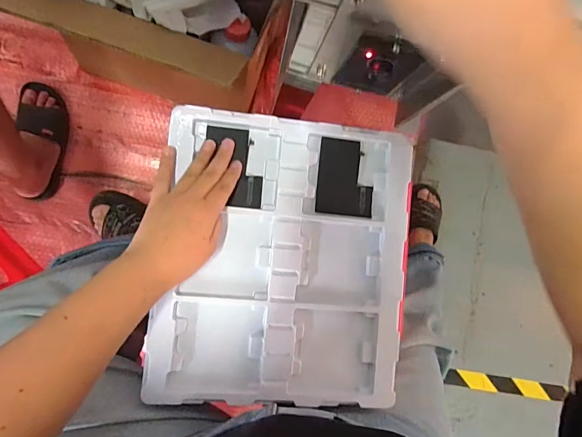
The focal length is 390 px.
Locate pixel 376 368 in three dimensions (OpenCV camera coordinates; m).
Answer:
(0.098, 0.173, 0.455)

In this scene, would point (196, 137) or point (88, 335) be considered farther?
point (196, 137)

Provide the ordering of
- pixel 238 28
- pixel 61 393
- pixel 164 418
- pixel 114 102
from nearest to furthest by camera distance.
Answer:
1. pixel 61 393
2. pixel 164 418
3. pixel 238 28
4. pixel 114 102

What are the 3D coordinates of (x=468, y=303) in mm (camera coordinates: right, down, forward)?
(474, 228, 1054)

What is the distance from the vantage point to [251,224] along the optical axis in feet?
1.473

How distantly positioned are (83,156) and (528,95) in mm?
952

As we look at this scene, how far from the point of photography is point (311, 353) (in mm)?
450

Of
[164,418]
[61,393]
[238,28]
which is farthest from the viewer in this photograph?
[238,28]

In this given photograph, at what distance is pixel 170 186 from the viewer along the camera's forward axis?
40.9 centimetres

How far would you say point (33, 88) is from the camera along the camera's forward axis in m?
0.875

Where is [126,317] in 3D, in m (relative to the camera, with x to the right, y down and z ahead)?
(-0.137, 0.082, 0.329)

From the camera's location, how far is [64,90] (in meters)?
0.885

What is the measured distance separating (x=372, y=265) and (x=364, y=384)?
13.6 cm

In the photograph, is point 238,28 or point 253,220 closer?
point 253,220

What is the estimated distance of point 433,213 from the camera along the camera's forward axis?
3.215 ft

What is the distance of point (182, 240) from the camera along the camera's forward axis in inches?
14.57

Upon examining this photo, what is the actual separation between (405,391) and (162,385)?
305 mm

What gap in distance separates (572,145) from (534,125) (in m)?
0.016

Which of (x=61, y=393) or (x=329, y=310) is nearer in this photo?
(x=61, y=393)

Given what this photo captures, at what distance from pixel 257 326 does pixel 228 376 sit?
6.0cm

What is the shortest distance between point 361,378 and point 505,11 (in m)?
0.407

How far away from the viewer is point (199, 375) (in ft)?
1.394

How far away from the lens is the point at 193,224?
1.242ft
